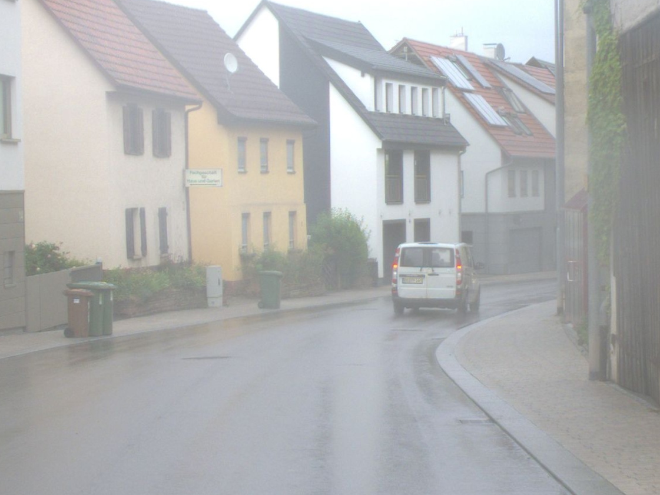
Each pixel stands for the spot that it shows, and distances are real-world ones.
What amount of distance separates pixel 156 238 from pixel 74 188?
333cm

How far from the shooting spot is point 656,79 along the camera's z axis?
20.7 m

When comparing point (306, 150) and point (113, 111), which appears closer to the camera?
point (113, 111)

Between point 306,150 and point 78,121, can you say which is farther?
point 306,150

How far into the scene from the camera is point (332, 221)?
75320mm

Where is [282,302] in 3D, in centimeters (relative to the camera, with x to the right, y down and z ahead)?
(-133, 155, 5711)

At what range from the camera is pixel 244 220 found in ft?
209

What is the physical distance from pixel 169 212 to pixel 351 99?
83.7 ft

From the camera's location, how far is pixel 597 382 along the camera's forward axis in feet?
77.3

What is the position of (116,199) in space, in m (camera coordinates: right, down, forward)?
(-5.34, -1.20, 50.58)

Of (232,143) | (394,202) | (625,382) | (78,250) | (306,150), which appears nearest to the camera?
(625,382)

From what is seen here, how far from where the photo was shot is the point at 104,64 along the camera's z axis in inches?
1992

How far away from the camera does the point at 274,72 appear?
69715 millimetres

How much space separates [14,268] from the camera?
39.2m

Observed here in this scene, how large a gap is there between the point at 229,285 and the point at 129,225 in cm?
611

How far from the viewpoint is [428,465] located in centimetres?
1498

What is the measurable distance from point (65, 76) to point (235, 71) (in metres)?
15.4

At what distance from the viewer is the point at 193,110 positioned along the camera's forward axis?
5688 cm

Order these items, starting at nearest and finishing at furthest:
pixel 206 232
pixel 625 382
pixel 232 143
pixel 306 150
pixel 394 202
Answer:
pixel 625 382, pixel 206 232, pixel 232 143, pixel 306 150, pixel 394 202

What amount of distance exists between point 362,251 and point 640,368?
51.8m

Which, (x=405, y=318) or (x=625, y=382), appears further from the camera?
(x=405, y=318)

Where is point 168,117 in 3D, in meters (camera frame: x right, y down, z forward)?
(-4.33, -3.48, 54.32)

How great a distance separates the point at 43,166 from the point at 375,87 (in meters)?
39.2
